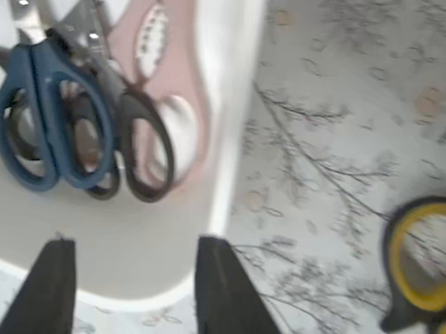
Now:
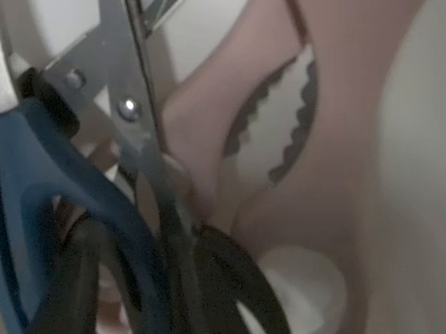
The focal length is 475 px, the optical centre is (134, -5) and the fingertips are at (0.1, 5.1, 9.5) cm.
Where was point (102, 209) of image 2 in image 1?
[85, 84]
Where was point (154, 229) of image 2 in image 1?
[108, 97]
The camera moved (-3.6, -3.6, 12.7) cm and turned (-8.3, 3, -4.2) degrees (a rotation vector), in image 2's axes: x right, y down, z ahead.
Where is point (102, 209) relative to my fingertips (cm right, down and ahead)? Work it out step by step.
Match in image 1: (85, 84)
Lens distortion: small
Corrected for the turn = (85, 84) rotated by (8.3, -3, 4.2) degrees = (57, 10)
Disparity in y = 10 - 209 = -199 px
Pixels from centre = 10 - (-5) = 15 px
Depth = (focal length * move down - pixels from centre * move ahead) / disparity = (475 * (-3.6) - 15 * 12.7) / (-199) = (-1710 - 190.5) / (-199) = -1900.5 / (-199) = 9.6 cm
Right of the camera: about -0.6 cm
Down from the camera: about 4.0 cm
Offset = (right, down, depth) - fingertips = (-0.6, 4.0, 9.6) - (0.1, 5.1, 9.5) = (-0.7, -1.1, 0.1) cm
Between the fingers? yes
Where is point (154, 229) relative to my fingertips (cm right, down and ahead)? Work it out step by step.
Match in image 1: (108, 97)
Lens distortion: small
Corrected for the turn = (108, 97) rotated by (8.3, -3, 4.2) degrees = (79, 24)
Disparity in y = 24 - 229 = -205 px
Pixels from centre = 24 - (-5) = 29 px
Depth = (focal length * move down - pixels from centre * move ahead) / disparity = (475 * (-3.6) - 29 * 12.7) / (-205) = (-1710 - 368.3) / (-205) = -2078.3 / (-205) = 10.1 cm
Right of the camera: about 0.4 cm
Down from the camera: about 4.7 cm
Offset = (right, down, depth) - fingertips = (0.4, 4.7, 10.1) - (0.1, 5.1, 9.5) = (0.3, -0.4, 0.6) cm
Between the fingers? maybe
